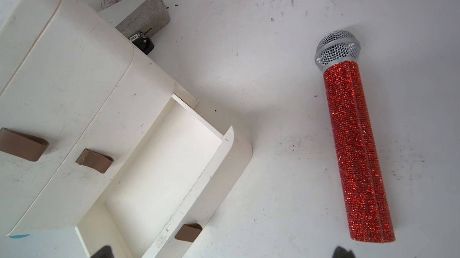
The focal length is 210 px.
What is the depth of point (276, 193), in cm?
28.7
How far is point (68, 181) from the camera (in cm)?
26.4
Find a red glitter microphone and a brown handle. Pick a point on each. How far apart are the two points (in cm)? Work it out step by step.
Red glitter microphone: at (370, 227), depth ≈ 20.9 cm
Brown handle: at (24, 146), depth ≈ 20.4 cm
Offset across the image ≈ 34.2 cm
Depth offset = 20.9 − 20.4 = 0.5 cm
Distance = √(offset across the image² + depth offset²) = √(34.2² + 0.5²) = 34.2 cm
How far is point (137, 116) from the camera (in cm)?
28.1
